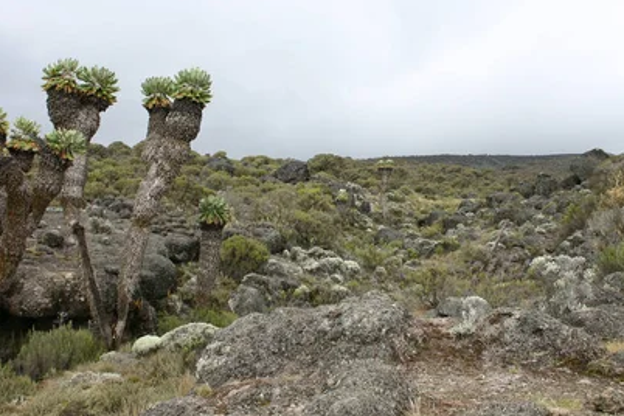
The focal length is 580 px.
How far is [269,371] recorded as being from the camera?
222 inches

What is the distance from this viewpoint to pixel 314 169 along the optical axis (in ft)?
174

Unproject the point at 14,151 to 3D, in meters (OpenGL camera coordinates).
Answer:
(-5.05, 0.96, -9.60)

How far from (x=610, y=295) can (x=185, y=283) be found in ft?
32.6

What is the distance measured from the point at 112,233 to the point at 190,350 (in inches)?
349

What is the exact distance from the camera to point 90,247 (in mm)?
14356

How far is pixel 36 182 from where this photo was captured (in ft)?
33.2

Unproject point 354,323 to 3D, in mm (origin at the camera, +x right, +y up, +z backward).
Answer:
(422, -1154, -5855)

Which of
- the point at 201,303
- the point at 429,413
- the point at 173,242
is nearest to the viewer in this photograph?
the point at 429,413

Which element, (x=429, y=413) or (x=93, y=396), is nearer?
(x=429, y=413)

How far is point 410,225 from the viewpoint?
31.9 meters

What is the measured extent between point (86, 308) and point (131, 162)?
2947 centimetres

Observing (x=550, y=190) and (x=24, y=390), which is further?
(x=550, y=190)

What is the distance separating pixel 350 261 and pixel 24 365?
12.5 metres

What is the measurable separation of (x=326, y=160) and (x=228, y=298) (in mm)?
42239

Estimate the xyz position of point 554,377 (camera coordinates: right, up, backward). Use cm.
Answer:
(216, -151, -531)

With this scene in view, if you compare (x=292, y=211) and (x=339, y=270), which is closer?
(x=339, y=270)

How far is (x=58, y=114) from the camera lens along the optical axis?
11.0 metres

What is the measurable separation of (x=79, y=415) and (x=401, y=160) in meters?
74.6

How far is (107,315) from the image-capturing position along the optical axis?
1196 centimetres

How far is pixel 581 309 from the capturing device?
7664 mm

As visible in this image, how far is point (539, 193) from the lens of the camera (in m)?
39.3

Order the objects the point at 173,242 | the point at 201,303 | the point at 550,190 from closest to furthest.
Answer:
1. the point at 201,303
2. the point at 173,242
3. the point at 550,190
